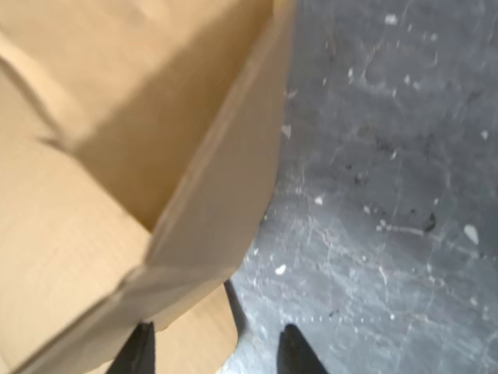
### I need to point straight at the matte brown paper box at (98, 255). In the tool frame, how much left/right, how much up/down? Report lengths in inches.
left 3, down 3

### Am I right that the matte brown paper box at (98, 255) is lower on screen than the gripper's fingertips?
no

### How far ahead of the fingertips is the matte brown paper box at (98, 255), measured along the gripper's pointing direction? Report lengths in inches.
5

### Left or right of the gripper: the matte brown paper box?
left

